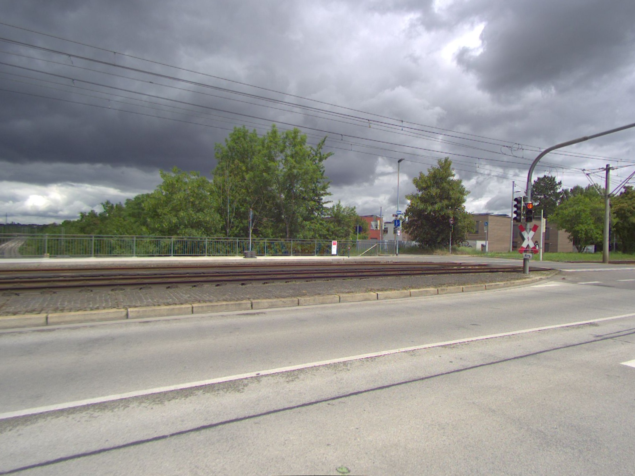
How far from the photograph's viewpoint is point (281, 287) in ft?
32.9

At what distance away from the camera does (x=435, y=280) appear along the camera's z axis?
12285 millimetres

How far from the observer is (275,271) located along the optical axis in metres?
14.0

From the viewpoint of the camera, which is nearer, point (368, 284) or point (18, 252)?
point (368, 284)

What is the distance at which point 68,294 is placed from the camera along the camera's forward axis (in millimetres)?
8363

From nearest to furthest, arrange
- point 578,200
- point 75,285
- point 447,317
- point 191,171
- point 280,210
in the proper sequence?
1. point 447,317
2. point 75,285
3. point 191,171
4. point 280,210
5. point 578,200

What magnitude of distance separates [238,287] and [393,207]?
2607 centimetres

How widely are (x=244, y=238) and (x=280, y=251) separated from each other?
13.7 ft

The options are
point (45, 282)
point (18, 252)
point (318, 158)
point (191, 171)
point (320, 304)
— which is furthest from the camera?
point (318, 158)

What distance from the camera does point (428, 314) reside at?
25.4 ft

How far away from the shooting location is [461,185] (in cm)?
3976

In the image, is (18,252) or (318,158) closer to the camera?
(18,252)

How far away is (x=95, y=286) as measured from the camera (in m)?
9.71

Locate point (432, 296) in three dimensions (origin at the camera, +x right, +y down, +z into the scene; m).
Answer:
(3.08, 1.51, 10.42)

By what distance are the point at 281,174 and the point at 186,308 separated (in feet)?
70.9

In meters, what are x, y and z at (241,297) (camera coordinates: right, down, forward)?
(-1.66, 1.25, 8.55)

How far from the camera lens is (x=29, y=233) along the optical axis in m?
20.1

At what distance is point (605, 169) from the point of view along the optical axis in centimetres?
3019

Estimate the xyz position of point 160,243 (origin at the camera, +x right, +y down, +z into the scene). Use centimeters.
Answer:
(-994, 36, 2493)

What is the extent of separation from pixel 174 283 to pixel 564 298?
10.5 meters

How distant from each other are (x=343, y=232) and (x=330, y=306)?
89.3ft

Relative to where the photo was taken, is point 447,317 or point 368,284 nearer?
point 447,317

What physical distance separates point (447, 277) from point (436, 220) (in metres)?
30.9
